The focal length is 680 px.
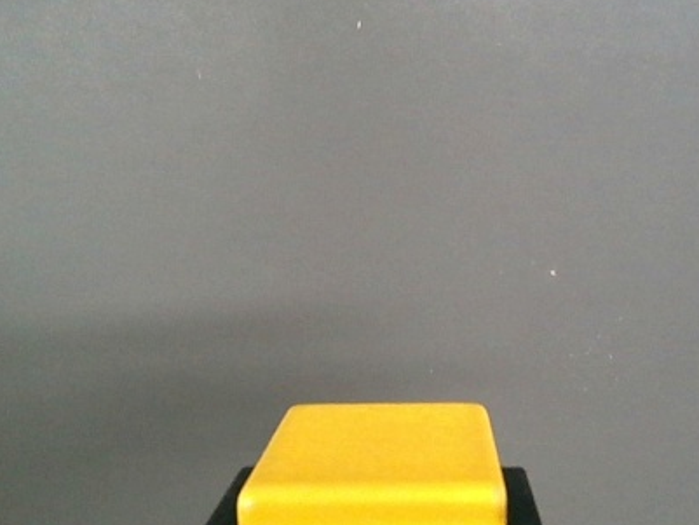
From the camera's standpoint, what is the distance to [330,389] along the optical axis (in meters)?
0.55

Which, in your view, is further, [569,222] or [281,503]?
[569,222]

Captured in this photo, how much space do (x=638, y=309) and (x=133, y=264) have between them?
15.71 inches

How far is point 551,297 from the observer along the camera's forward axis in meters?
0.52

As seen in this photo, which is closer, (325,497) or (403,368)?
(325,497)

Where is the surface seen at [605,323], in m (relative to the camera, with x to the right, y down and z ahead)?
(0.204, 0.049, 0.519)

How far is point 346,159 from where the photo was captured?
0.51 metres

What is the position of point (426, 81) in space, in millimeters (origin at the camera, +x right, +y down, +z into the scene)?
(57, -132, 491)

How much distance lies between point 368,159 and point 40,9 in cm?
25.7

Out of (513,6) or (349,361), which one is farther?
(349,361)

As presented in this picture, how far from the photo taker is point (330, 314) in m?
0.54

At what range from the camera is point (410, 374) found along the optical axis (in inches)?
21.38

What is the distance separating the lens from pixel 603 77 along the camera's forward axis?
47.9 cm

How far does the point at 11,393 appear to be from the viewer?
22.73 inches

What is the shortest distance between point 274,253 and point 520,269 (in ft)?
0.63

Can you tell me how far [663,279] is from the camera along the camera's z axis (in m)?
0.51

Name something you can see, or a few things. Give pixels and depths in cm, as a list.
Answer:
- block [368, 522]: 11.9 cm

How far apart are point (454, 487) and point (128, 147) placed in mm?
460
